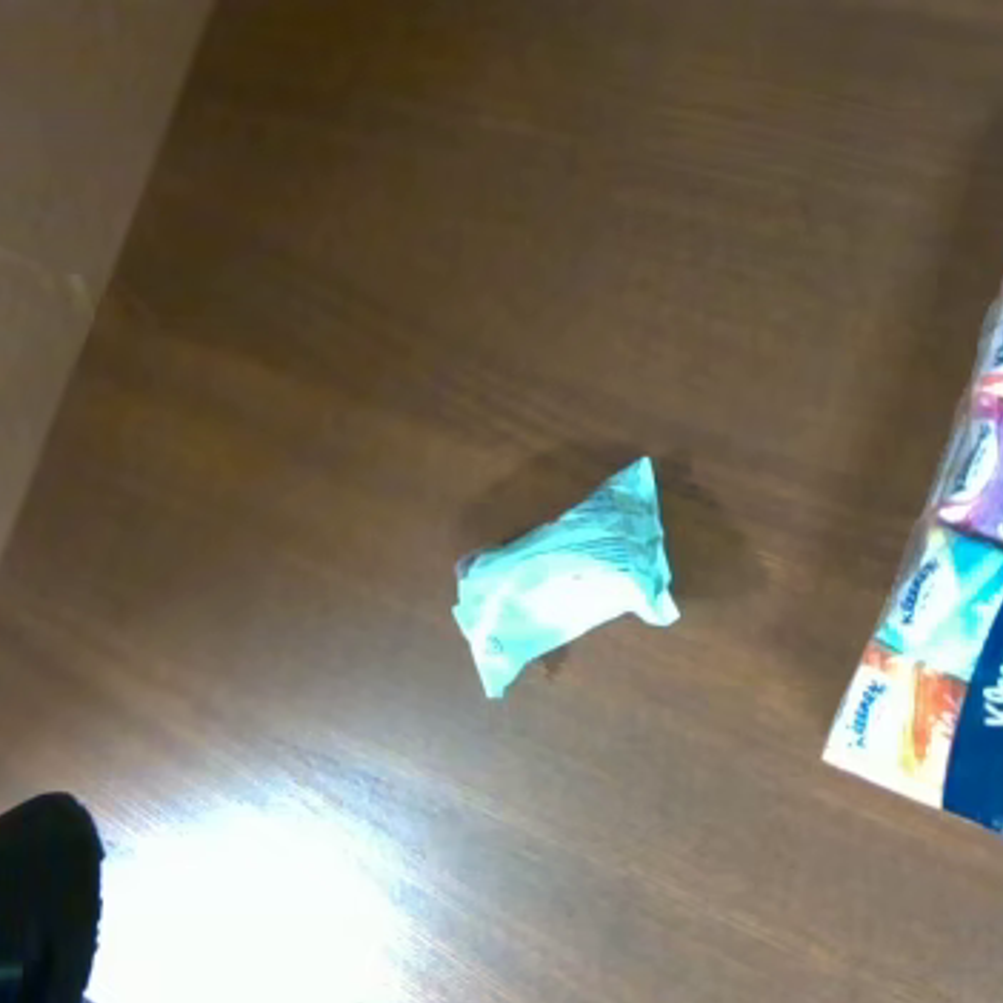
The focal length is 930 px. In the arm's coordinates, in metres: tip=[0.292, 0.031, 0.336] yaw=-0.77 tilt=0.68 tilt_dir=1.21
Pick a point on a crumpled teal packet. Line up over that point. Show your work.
Crumpled teal packet: at (570, 575)
Spot straight below the gripper: (840, 717)
Gap right in the picture ≈ -0.120 m
Gap up in the picture ≈ 0.061 m
Picture right, in the arm's axes = (cos(yaw), sin(yaw)) = (cos(-0.77), sin(-0.77)) = (0.718, -0.696)
Picture up, in the arm's axes = (-sin(yaw), cos(yaw)) = (0.696, 0.718)
Move = gap right * picture right + gap up * picture up = -0.120 * (0.718, -0.696) + 0.061 * (0.696, 0.718) = (-0.044, 0.127) m
Goal = tip + move = (0.292, 0.031) + (-0.044, 0.127) = (0.248, 0.158) m
Distance to move = sqrt((-0.044)^2 + 0.127^2) = 0.134 m
Lined up before moving (within 0.02 m)? 0.134 >= 0.02, so no
